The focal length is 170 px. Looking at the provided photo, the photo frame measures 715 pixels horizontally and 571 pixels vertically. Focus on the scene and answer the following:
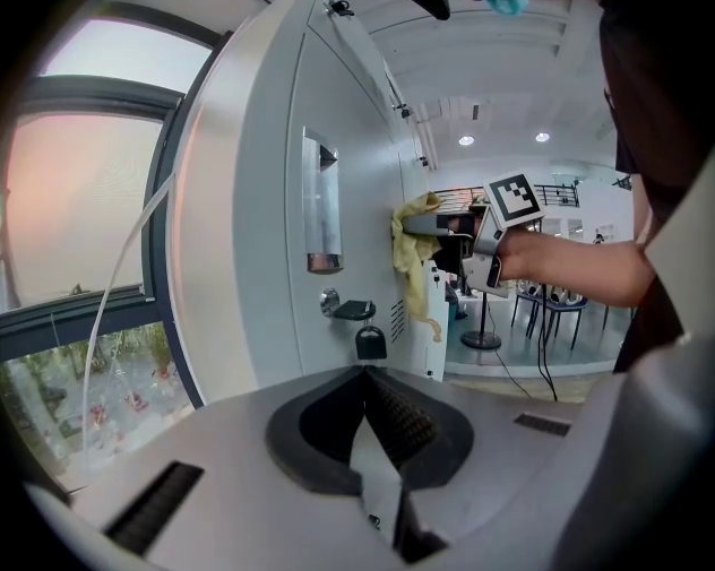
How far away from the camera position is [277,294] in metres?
0.085

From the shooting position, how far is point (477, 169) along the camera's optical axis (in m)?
3.513

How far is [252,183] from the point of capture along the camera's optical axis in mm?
68

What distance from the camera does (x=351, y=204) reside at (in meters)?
0.148

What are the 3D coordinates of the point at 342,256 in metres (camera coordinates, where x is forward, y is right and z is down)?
(0.137, -0.012, -0.024)

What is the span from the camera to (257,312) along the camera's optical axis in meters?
0.075

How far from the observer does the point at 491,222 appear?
166 millimetres

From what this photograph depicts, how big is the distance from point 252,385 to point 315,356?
44 millimetres

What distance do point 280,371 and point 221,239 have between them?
7.5 centimetres

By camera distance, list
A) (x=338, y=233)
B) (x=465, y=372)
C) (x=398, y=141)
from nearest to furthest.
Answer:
(x=338, y=233) → (x=398, y=141) → (x=465, y=372)

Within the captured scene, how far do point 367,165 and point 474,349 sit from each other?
1.763 meters

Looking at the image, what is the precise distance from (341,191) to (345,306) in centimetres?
9.6

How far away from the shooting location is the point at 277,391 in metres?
0.071

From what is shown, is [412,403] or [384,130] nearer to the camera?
[412,403]

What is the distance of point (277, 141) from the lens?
76 millimetres

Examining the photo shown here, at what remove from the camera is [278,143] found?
3.02 inches

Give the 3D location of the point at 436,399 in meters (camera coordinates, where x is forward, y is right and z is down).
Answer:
(0.062, 0.034, 0.050)

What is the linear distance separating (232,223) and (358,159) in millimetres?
153

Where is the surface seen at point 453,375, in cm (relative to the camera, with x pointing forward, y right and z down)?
(120.6, 78.9, 75.5)

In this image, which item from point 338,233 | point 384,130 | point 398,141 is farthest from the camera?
point 398,141

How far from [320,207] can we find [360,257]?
6.5 centimetres

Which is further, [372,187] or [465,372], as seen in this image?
[465,372]

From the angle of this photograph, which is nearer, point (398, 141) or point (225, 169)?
point (225, 169)
